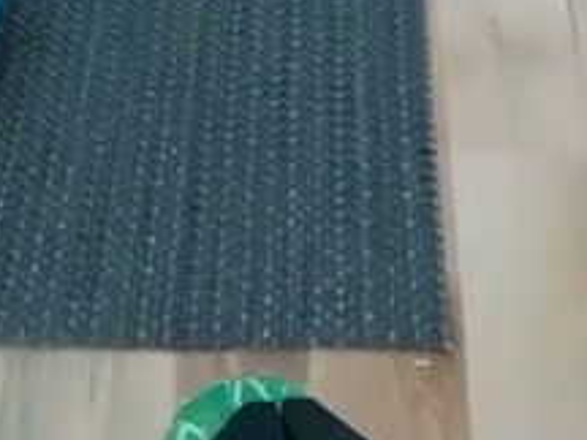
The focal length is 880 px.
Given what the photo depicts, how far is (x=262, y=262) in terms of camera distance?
25.7 centimetres

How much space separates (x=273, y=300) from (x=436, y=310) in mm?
45

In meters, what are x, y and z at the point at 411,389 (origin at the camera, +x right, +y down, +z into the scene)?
(0.031, 0.045, 0.235)

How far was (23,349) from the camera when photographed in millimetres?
242

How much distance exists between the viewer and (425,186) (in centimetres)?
27.0

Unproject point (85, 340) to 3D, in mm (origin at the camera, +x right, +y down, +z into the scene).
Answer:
(-59, 34, 243)

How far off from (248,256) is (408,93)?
0.078 metres

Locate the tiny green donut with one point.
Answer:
[224, 416]

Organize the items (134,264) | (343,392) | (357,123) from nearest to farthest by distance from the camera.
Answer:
(343,392), (134,264), (357,123)

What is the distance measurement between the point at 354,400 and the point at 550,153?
10.0 centimetres

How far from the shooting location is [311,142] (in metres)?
0.280

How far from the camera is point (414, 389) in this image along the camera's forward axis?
0.235 m

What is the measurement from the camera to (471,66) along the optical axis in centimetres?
29.5

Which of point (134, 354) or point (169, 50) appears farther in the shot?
point (169, 50)

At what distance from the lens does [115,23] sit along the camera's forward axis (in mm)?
309

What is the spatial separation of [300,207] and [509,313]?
67 mm

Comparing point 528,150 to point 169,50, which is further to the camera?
point 169,50

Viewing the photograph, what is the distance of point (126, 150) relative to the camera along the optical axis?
279 millimetres
